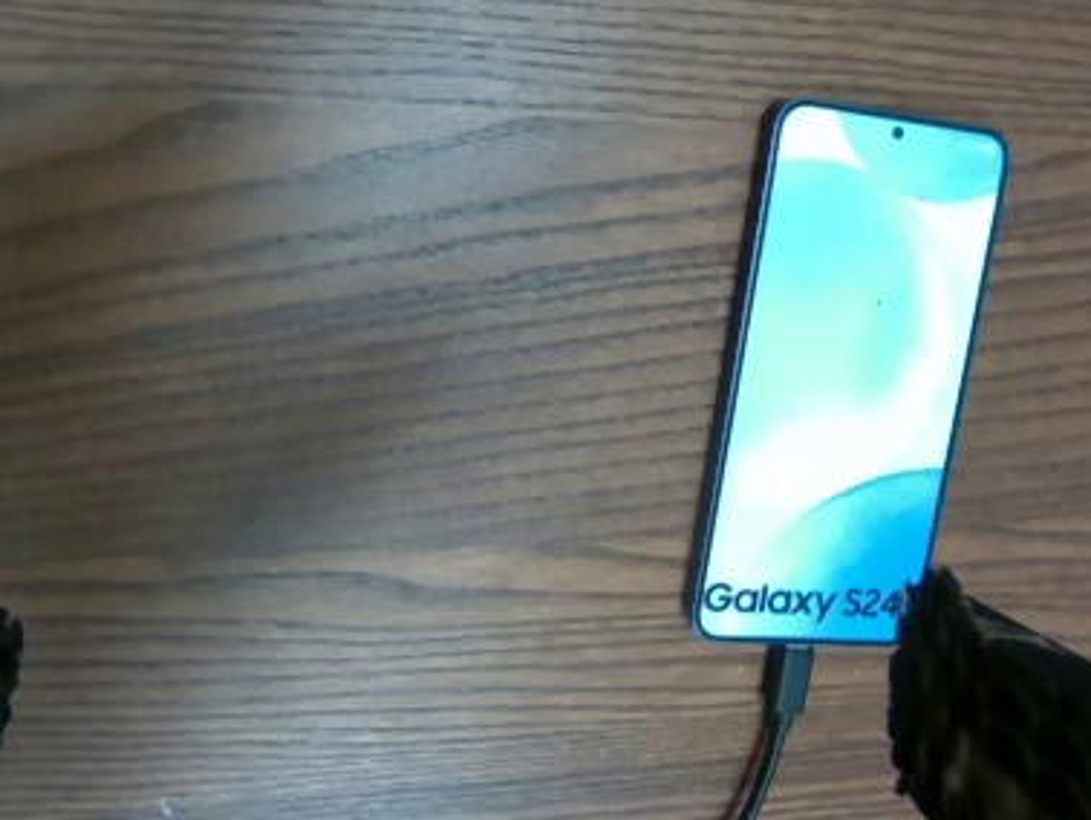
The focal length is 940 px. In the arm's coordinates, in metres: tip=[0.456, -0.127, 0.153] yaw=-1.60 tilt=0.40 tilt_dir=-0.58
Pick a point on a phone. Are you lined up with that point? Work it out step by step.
Phone: pixel (870, 241)
Where the gripper would land: (333, 358)
Offset right in the image: about 0.151 m
Offset up in the image: about 0.031 m
Image right, in the arm's axes = (cos(yaw), sin(yaw)) = (cos(-1.60), sin(-1.60)) = (-0.029, -1.000)
Image up, in the arm's axes = (-sin(yaw), cos(yaw)) = (1.000, -0.029)
Move = offset right * image right + offset up * image up = 0.151 * (-0.029, -1.000) + 0.031 * (1.000, -0.029) = (0.027, -0.152) m
Target = tip + move = (0.456, -0.127) + (0.027, -0.152) = (0.483, -0.279) m
Length of the move = sqrt(0.027^2 + (-0.152)^2) = 0.154 m
Lined up (within 0.02 m)? 0.154 >= 0.02, so no
